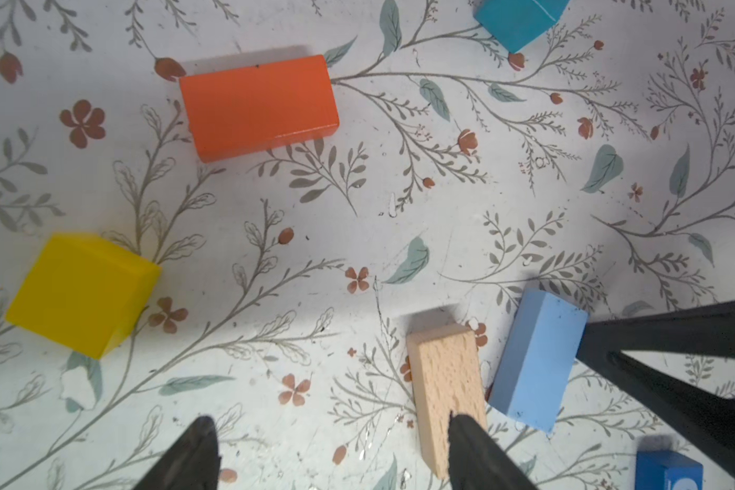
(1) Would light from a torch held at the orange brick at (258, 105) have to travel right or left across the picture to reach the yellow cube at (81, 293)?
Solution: left
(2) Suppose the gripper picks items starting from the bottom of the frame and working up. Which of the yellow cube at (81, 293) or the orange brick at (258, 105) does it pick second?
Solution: the orange brick
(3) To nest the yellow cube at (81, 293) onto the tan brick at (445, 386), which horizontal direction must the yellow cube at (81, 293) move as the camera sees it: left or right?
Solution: right
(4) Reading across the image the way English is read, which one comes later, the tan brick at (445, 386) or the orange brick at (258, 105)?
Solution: the tan brick
